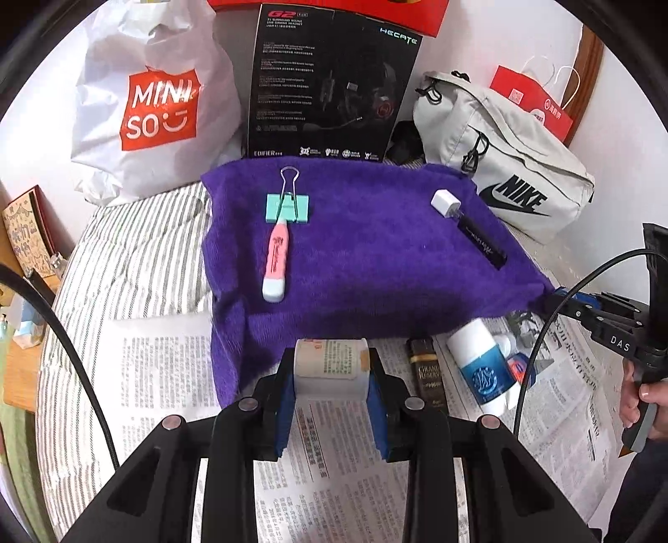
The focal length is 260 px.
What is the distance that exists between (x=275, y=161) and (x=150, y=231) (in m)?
0.159

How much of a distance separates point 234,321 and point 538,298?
304 millimetres

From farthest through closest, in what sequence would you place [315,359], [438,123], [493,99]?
[438,123], [493,99], [315,359]

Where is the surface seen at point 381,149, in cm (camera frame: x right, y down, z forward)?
(8.0, -21.9, 35.1)

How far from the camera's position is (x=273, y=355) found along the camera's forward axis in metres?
0.158

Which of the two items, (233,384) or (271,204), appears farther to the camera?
(271,204)

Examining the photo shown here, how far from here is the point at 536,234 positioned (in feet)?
1.133

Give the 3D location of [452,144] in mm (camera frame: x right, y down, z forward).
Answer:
(181, -216, 302)

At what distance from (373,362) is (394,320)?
71 mm

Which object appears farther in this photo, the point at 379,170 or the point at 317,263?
the point at 379,170

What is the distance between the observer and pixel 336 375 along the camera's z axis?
10.2 centimetres

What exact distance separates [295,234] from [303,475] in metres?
0.201

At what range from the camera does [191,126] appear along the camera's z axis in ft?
0.631

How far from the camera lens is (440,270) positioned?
243mm

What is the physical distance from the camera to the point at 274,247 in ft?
0.678

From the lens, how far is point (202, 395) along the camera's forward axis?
14.2cm

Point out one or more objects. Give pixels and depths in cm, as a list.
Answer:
- black headset box (330, 88): 25.4 cm
- purple towel (376, 267): 22.8 cm
- small white jar (331, 368): 10.3 cm
- dark narrow box (428, 378): 16.7 cm
- black tube (482, 242): 27.2 cm
- grey Nike bag (505, 167): 28.3 cm

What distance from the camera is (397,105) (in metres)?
0.288
